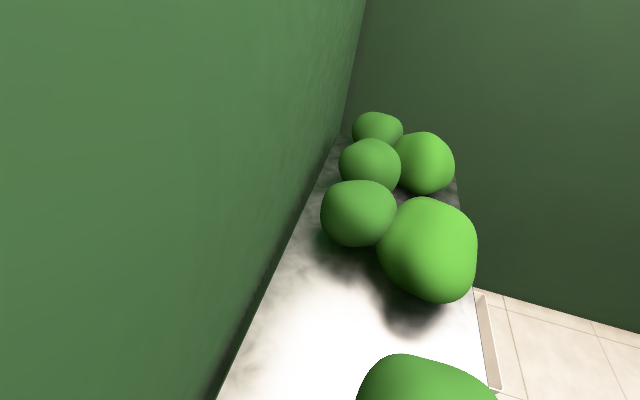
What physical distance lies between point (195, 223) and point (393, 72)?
1261 millimetres

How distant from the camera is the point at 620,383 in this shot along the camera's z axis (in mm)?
1633

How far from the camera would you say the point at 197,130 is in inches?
11.87

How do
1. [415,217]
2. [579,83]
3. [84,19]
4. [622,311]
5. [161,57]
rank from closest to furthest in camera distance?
[84,19]
[161,57]
[415,217]
[579,83]
[622,311]

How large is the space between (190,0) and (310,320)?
1.823 feet

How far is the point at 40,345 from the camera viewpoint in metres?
0.193

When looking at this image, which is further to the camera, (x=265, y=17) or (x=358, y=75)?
(x=358, y=75)

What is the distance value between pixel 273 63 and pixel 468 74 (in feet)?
3.744

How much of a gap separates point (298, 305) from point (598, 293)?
1.944 metres

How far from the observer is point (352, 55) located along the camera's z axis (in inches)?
51.10

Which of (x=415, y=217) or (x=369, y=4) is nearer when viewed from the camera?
(x=415, y=217)

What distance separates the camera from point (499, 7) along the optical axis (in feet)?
3.862

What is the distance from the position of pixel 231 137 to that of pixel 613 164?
1.680 m

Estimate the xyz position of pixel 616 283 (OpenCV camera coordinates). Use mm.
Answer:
(1552, 437, 1728)

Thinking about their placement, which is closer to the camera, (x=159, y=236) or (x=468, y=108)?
(x=159, y=236)

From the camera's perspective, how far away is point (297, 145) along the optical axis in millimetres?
742

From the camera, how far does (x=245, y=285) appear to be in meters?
0.621

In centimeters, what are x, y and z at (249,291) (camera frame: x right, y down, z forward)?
(-14.2, 18.4, 66.5)

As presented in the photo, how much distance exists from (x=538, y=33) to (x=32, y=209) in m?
1.516

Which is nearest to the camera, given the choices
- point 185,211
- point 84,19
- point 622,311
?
point 84,19

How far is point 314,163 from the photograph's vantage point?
3.516 ft

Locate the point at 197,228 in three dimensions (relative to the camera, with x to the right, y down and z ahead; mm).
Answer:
(-132, 31, 355)

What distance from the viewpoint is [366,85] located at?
1.446 metres
